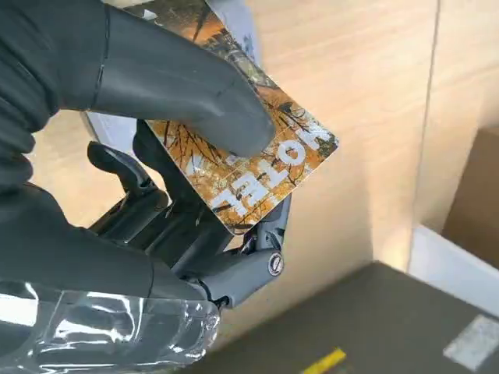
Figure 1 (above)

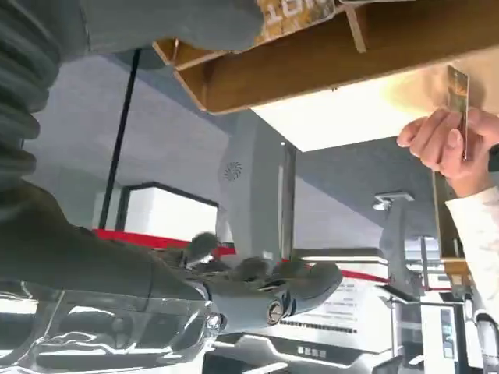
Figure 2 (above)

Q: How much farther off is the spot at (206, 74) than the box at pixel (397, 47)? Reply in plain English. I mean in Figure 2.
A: The spot at (206, 74) sits deeper in the scene than the box at pixel (397, 47), by 6 cm.
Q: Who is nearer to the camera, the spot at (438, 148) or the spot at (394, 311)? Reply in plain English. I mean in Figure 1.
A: Comparing how far the spot at (438, 148) and the spot at (394, 311) are from the camera, the nearer is the spot at (394, 311).
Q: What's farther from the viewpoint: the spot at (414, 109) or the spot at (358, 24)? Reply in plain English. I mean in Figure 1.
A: From the camera's viewpoint, the farther of the spot at (414, 109) and the spot at (358, 24) is the spot at (414, 109).
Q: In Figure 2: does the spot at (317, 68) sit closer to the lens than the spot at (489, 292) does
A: yes
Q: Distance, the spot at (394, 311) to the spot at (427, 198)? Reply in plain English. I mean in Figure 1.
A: Measured point to point, the spot at (394, 311) and the spot at (427, 198) are 19 cm apart.
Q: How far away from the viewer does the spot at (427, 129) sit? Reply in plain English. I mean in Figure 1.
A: The estimated depth of the spot at (427, 129) from the camera is 41 cm.
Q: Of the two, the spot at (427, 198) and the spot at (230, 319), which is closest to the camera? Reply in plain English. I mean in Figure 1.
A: Depth-wise, of the spot at (427, 198) and the spot at (230, 319), the nearer is the spot at (230, 319).
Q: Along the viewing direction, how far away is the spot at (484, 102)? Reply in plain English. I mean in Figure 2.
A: As far as I can tell, the spot at (484, 102) is 40 cm from the camera.
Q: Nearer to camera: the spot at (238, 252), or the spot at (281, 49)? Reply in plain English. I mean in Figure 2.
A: Between the spot at (238, 252) and the spot at (281, 49), the one that comes first in depth is the spot at (281, 49).
